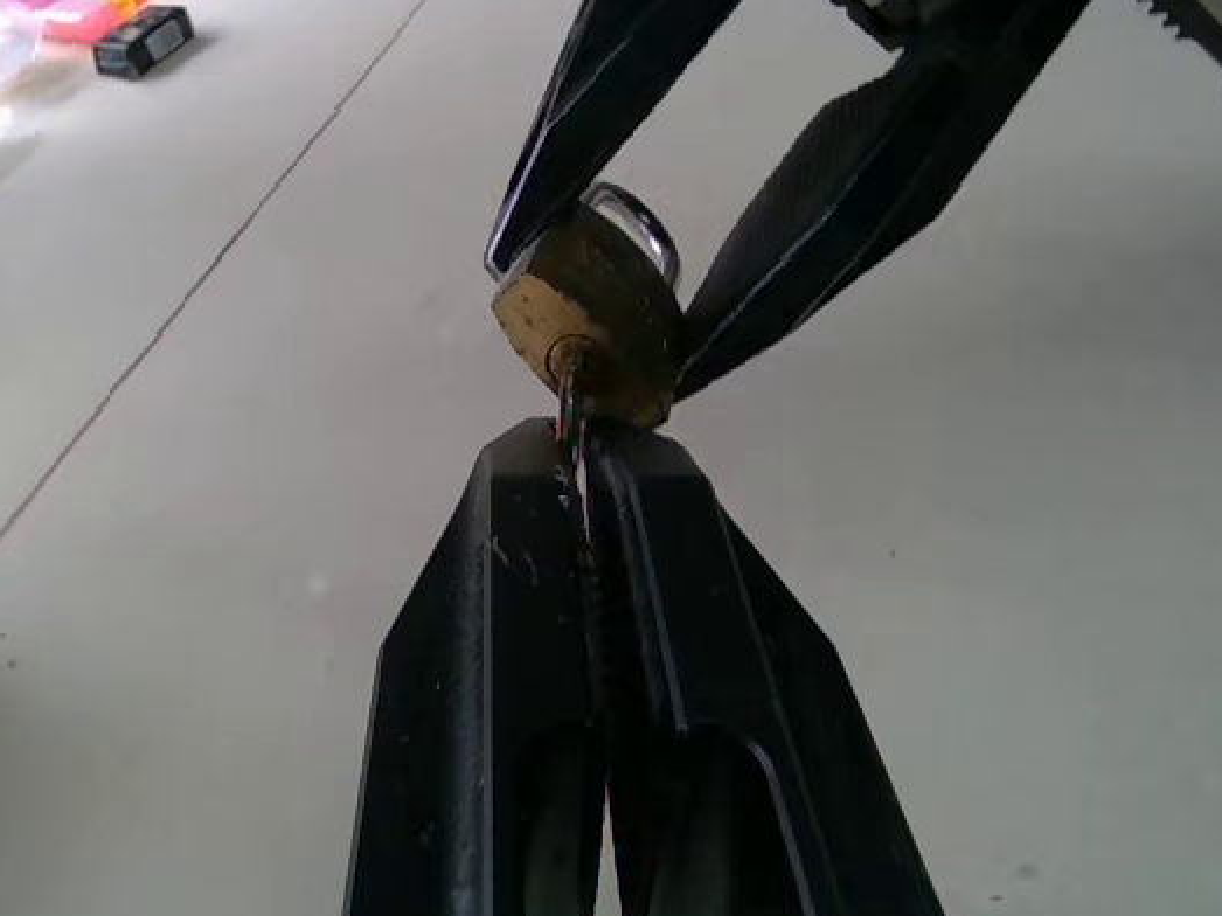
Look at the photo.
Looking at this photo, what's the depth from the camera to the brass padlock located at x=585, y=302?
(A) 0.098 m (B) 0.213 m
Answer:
(A) 0.098 m
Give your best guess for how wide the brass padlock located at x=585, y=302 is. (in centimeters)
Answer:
2.3 cm
